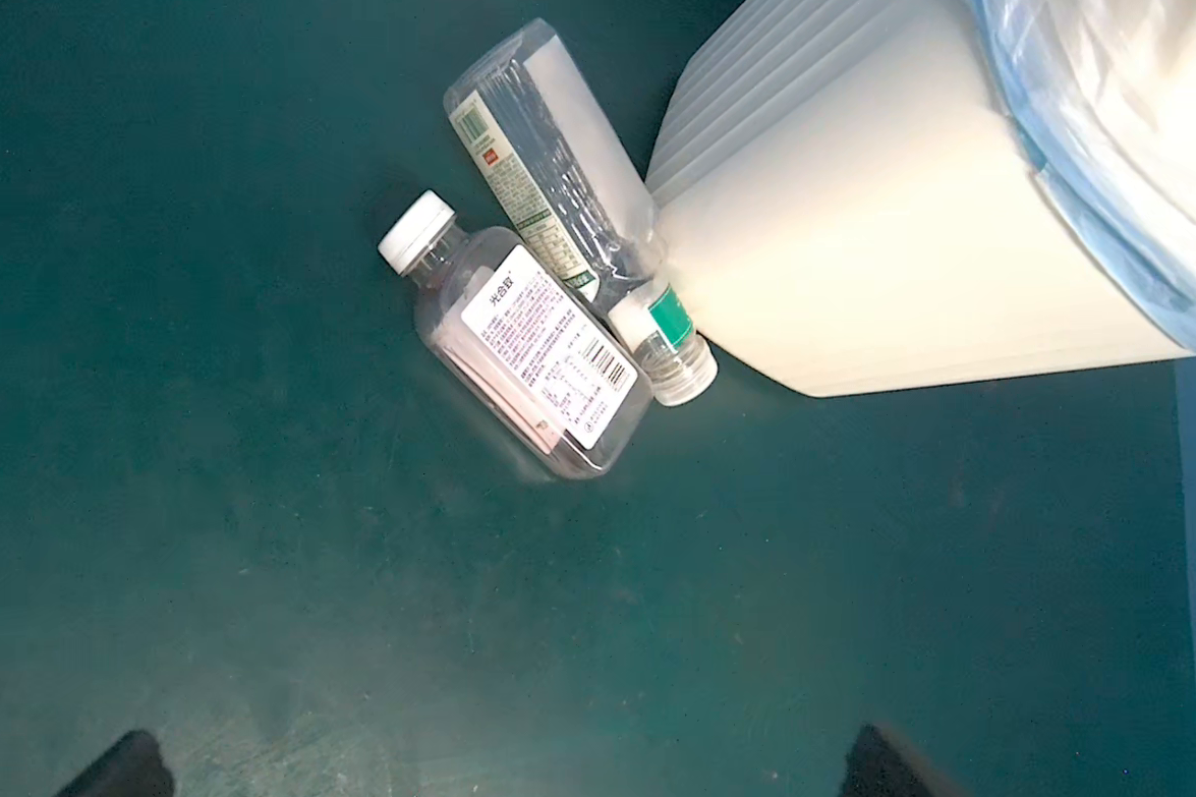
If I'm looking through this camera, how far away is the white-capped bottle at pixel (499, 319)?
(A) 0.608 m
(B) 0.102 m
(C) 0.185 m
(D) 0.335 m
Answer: D
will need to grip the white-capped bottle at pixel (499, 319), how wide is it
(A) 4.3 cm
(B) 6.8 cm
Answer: B
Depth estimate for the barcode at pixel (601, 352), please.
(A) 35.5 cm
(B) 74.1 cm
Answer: A
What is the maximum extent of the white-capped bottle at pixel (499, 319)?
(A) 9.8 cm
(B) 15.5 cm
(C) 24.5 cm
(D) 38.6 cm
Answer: B
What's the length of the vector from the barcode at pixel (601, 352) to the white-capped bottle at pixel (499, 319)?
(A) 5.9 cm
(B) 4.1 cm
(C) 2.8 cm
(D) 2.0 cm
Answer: A
